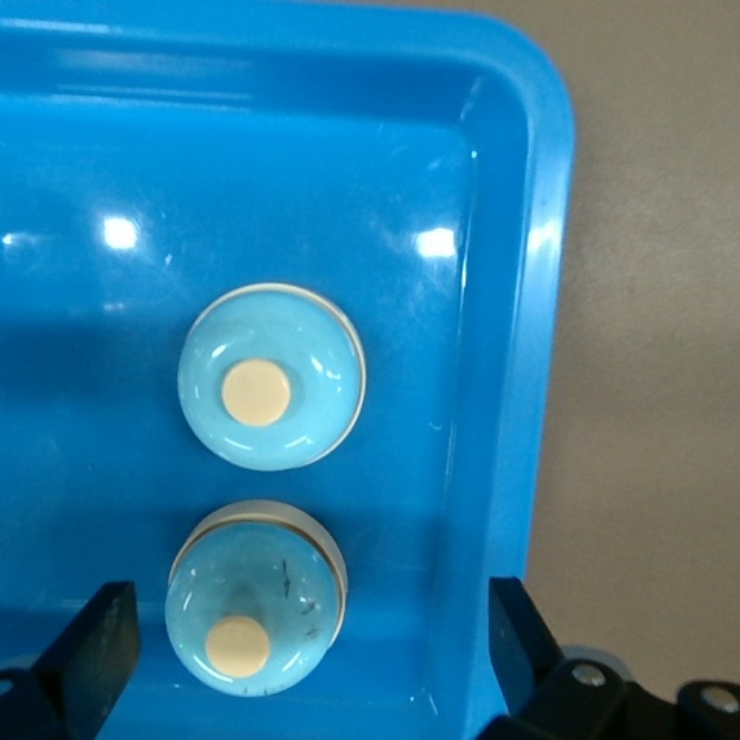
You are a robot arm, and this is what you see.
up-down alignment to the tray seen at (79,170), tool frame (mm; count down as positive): -125
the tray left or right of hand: left
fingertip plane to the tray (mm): 61
